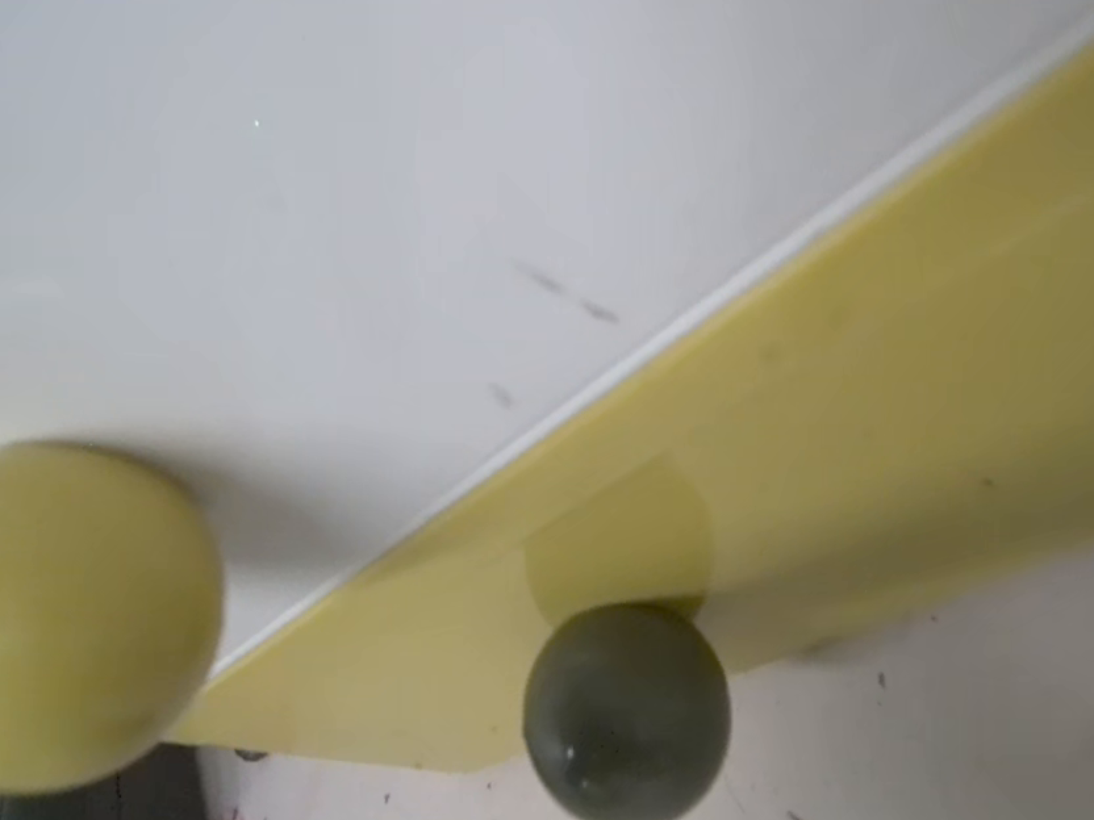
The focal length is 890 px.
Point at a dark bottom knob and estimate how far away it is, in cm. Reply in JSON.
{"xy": [626, 720], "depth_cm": 11.0}
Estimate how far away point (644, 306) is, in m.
0.07
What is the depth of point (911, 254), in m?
0.06
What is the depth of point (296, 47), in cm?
4.8
